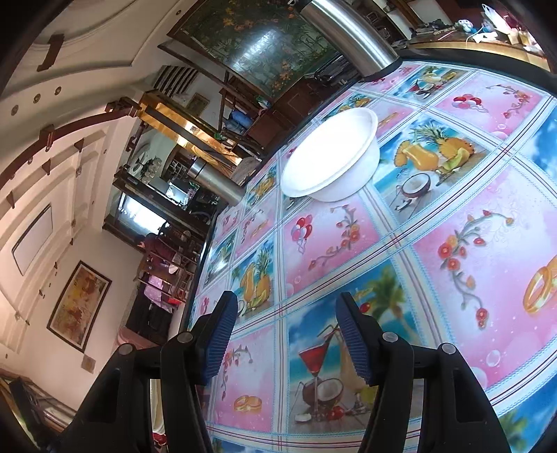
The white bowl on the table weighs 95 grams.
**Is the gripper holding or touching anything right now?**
No, there is nothing between the gripper's fingers.

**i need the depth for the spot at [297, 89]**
Seen from the camera, the spot at [297, 89] lies at a depth of 2.51 m.

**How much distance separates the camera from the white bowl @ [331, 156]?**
The white bowl @ [331, 156] is at a depth of 0.29 m.

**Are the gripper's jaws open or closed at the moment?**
The gripper is open, with a clear gap between its two fingers.

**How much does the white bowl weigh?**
The white bowl weighs 95 grams.

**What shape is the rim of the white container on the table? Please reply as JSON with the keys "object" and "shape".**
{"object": "white container", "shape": "round"}

